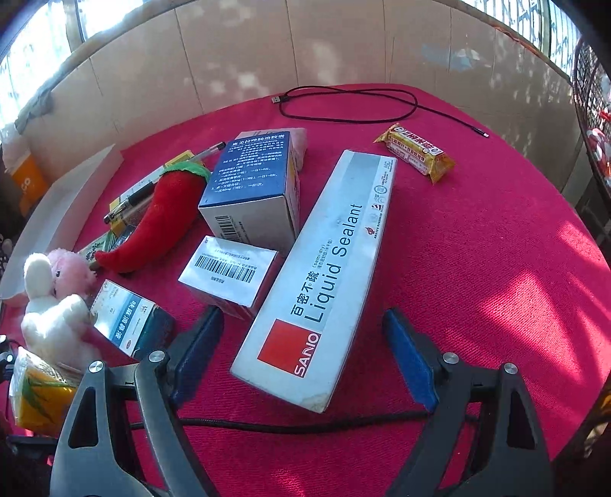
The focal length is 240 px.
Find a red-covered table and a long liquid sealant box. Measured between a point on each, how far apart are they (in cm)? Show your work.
Red-covered table: at (477, 267), depth: about 12.8 cm
Long liquid sealant box: at (324, 275), depth: about 10.7 cm
Gap in the image plane: about 10.9 cm
Depth gap = 12.8 - 10.7 = 2.1 cm
Straight-line distance = sqrt(gap in the image plane^2 + depth gap^2) = sqrt(10.9^2 + 2.1^2) = 11.1 cm
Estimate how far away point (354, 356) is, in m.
0.11
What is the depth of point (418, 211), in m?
0.16
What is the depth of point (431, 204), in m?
0.17
